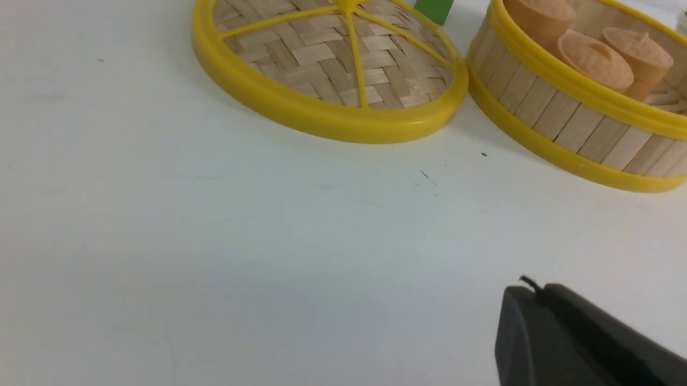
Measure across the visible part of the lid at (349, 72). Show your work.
Real size ≈ 21.5 cm
Edge pixels: (206, 72), (467, 72)
Apparent size = 467 − 206 = 261 px
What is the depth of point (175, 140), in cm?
28.9
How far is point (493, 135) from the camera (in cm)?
38.1
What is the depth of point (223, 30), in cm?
34.6
